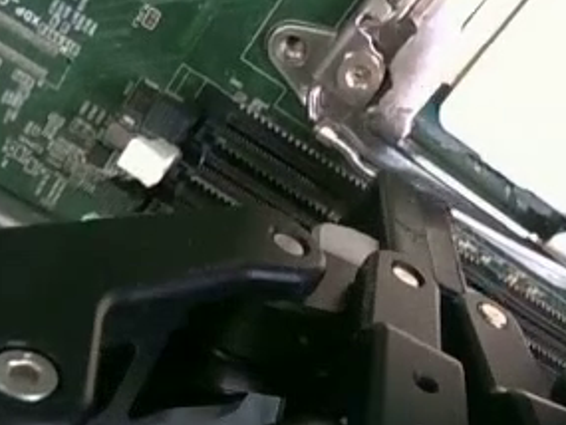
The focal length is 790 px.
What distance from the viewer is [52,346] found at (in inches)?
3.01

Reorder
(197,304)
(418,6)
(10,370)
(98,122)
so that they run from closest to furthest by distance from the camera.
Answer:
(10,370)
(197,304)
(418,6)
(98,122)

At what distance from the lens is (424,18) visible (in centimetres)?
14.5

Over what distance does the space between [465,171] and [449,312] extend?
0.05m

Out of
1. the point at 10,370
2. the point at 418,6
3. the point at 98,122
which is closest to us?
the point at 10,370

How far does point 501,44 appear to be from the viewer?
14.5 centimetres

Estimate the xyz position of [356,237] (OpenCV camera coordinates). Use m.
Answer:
(0.013, 0.004, 0.135)

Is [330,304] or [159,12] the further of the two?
[159,12]

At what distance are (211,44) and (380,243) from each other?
0.05 metres

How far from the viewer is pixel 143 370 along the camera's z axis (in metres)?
0.10

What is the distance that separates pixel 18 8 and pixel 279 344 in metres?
0.09

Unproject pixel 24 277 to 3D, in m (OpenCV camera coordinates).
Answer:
(-0.027, 0.007, 0.084)

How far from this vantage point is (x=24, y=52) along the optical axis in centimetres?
16.3

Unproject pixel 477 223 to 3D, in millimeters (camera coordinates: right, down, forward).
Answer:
(43, 2, 172)

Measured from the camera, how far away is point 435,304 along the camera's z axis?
11.5 centimetres

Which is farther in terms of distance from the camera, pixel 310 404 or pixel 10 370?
pixel 310 404

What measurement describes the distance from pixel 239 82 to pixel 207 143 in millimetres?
17

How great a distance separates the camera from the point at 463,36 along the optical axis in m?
0.15

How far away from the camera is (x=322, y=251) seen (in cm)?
11.7

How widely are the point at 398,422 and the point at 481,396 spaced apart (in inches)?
1.01

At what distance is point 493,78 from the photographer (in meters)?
0.15

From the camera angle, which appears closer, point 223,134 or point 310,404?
point 310,404

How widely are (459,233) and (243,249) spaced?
0.08 meters
